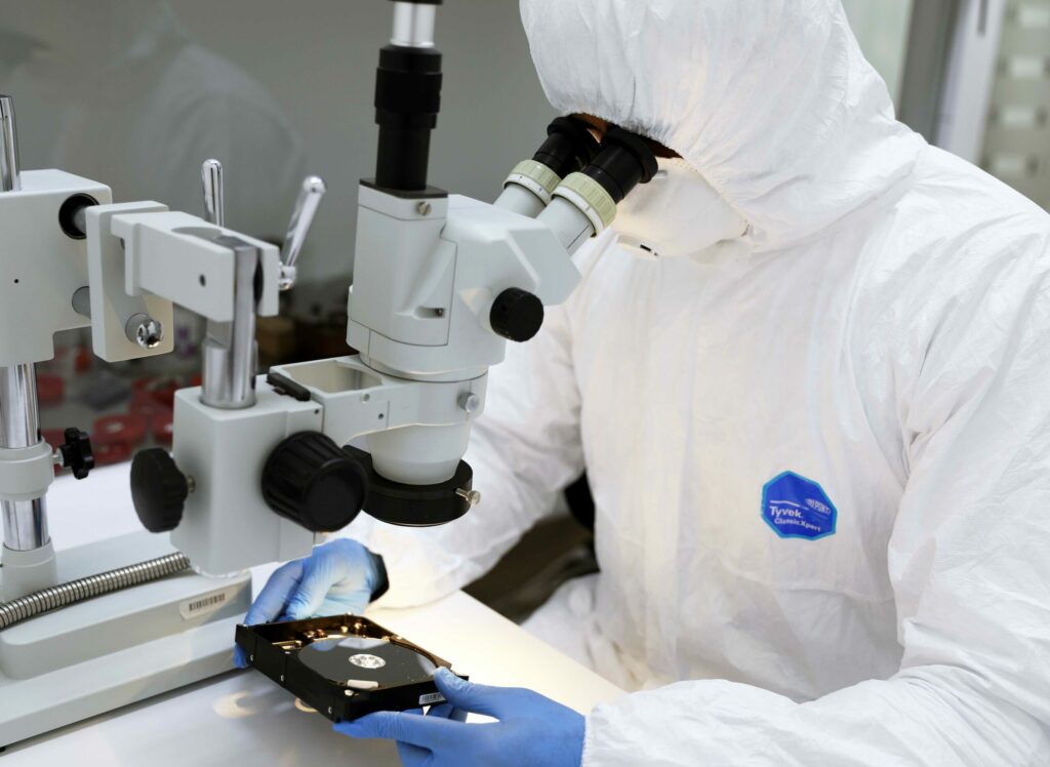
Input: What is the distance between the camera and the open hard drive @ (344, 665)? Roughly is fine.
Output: Approximately 111 centimetres.
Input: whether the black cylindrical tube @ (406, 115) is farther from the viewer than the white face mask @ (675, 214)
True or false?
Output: False.
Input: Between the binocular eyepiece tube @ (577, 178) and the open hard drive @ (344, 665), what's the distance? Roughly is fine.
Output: Approximately 39 centimetres.
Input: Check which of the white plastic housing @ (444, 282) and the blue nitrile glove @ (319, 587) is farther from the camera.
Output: The blue nitrile glove.
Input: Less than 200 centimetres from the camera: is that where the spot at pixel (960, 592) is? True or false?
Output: True.
